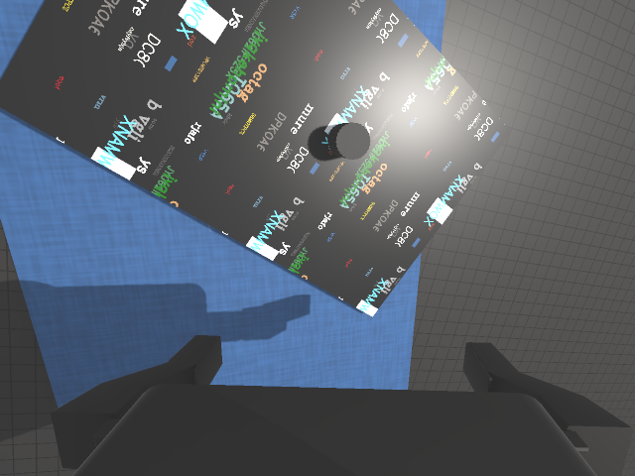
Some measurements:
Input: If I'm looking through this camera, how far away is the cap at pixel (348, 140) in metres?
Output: Roughly 0.163 metres from the viewpoint.
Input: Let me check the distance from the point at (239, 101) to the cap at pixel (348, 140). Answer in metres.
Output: About 0.057 metres.
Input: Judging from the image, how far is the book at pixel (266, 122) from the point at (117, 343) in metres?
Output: I'd say 0.154 metres.
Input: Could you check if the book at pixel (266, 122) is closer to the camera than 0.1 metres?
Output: No
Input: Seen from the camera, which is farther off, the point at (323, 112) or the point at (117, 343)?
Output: That would be the point at (117, 343).
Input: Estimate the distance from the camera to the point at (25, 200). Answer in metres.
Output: About 0.173 metres from the camera.
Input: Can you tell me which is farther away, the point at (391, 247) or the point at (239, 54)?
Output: I think the point at (391, 247).
